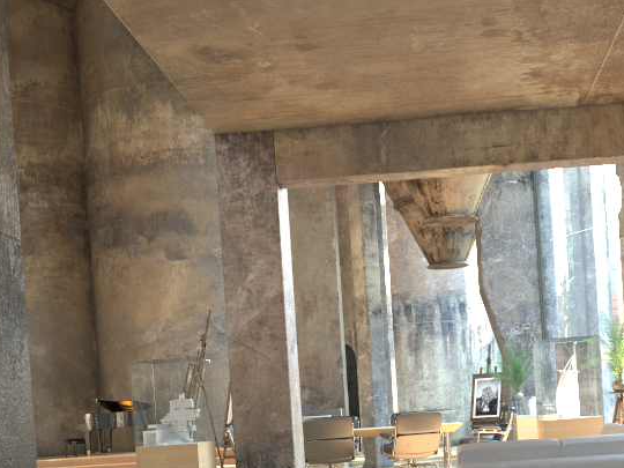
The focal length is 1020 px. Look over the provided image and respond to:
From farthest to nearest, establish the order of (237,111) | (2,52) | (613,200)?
(613,200) > (237,111) > (2,52)

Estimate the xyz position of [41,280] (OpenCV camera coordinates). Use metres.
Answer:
(-6.59, 1.18, 25.58)

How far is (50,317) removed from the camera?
25519mm

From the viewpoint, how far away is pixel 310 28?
8.18 m

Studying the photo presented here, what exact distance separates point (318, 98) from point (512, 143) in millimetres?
2071

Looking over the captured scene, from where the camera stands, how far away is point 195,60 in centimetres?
877

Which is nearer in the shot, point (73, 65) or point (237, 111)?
point (237, 111)

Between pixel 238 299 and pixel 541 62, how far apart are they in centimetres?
377

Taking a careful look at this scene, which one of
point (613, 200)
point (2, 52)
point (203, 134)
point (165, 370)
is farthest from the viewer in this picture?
point (165, 370)

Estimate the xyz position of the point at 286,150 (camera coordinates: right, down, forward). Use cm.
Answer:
(-25, -82, 1076)

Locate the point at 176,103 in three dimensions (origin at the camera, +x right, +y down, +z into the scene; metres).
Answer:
(-3.16, -2.97, 25.27)

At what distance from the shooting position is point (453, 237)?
764 inches

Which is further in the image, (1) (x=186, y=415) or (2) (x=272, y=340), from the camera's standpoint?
(1) (x=186, y=415)

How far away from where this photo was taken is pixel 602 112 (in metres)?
10.4

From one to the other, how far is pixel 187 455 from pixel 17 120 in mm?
18285

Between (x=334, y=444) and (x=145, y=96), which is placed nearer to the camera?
(x=334, y=444)

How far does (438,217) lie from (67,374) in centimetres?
1370

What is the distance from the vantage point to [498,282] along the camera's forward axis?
16657mm

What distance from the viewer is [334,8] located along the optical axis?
7828 mm

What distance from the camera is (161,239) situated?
2476 centimetres

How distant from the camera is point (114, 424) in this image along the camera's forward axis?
22706mm

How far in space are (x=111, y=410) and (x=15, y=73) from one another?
28.3 feet

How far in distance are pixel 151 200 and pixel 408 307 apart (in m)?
6.59
